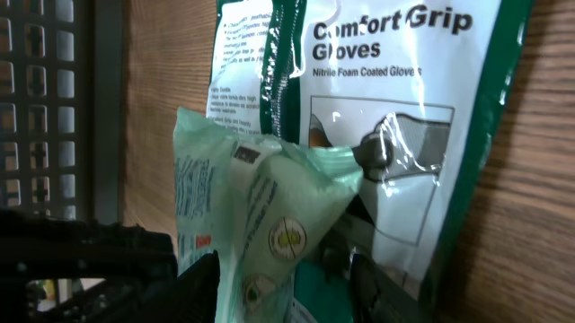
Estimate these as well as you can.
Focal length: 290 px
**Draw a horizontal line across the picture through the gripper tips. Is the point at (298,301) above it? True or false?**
false

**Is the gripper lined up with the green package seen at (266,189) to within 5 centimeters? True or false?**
true

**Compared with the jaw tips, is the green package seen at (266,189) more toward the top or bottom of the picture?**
top

